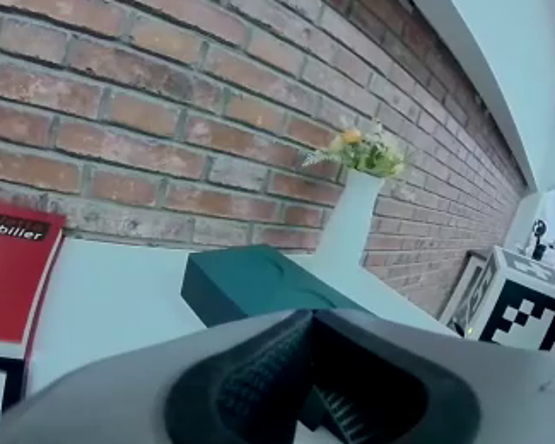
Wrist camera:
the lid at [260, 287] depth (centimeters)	32
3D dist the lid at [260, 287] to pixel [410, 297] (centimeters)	109
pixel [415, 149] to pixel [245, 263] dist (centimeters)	65
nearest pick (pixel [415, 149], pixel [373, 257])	pixel [415, 149]
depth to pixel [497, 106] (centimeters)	74
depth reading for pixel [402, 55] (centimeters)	53
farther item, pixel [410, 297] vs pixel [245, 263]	pixel [410, 297]
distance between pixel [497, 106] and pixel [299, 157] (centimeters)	91
